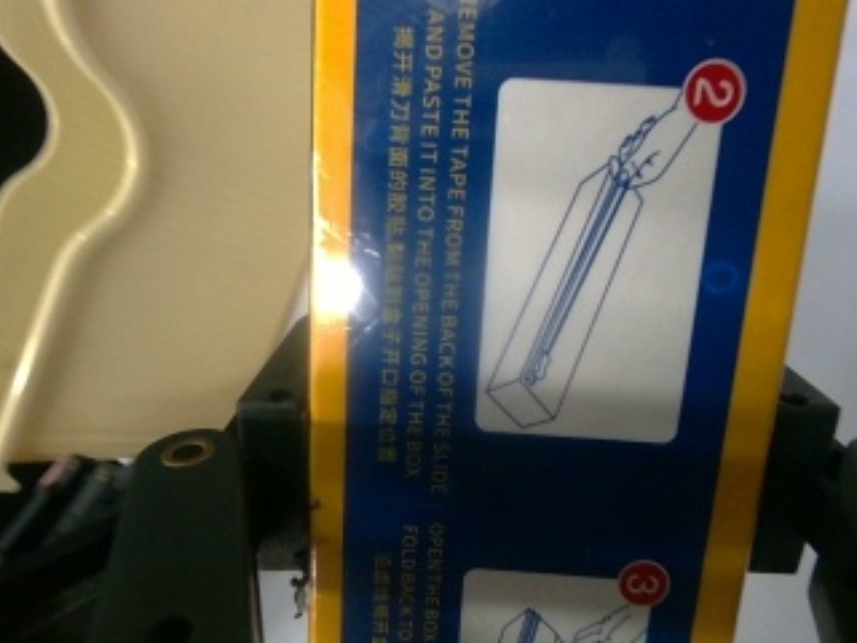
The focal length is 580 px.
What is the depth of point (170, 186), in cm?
33.6
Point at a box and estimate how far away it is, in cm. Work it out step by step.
Location: (566, 143)
Edges: (314, 321), (788, 321)
Size in pixels = 788 - 314 = 474 px
Actual size ≈ 5.6 cm
Distance from the camera = focal length * actual size / size in pixels = 580 * 5.6 / 474 = 6.9 cm
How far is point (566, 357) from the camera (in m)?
0.069
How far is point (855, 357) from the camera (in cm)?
20.9
